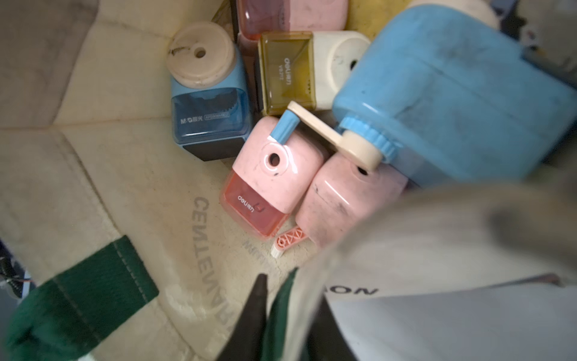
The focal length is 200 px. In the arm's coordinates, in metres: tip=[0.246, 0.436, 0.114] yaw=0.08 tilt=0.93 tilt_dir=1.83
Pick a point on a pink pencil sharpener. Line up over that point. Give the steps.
Pink pencil sharpener: at (273, 172)
Going straight down, the gripper lands at: (283, 288)
Offset right in the image ≈ -0.006 m
Offset up in the image ≈ 0.058 m
Image right, in the arm's axes = (cos(yaw), sin(yaw)) = (cos(0.08), sin(0.08)) = (0.997, 0.080)
Image up, in the arm's axes = (-sin(yaw), cos(yaw)) = (-0.080, 0.997)
Move = offset right × image right + offset up × image up = -0.006 × (0.997, 0.080) + 0.058 × (-0.080, 0.997) = (-0.011, 0.057) m
Target = tip + move = (0.246, 0.436) + (-0.011, 0.057) = (0.235, 0.493) m
Distance to move = √((-0.011)² + 0.057²) = 0.058 m
Lined up to begin with (within 0.02 m)? 0.058 ≥ 0.02, so no
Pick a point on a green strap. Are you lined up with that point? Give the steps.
Green strap: at (73, 311)
Going straight down, the gripper lands at: (283, 288)
Offset right in the image ≈ -0.108 m
Offset up in the image ≈ -0.011 m
Image right, in the arm's axes = (cos(yaw), sin(yaw)) = (cos(0.08), sin(0.08)) = (0.997, 0.080)
Image up, in the arm's axes = (-sin(yaw), cos(yaw)) = (-0.080, 0.997)
Move = offset right × image right + offset up × image up = -0.108 × (0.997, 0.080) + (-0.011) × (-0.080, 0.997) = (-0.107, -0.020) m
Target = tip + move = (0.246, 0.436) + (-0.107, -0.020) = (0.139, 0.416) m
Distance to move = √((-0.107)² + (-0.020)²) = 0.109 m
Lined up (within 0.02 m)? 0.109 ≥ 0.02, so no
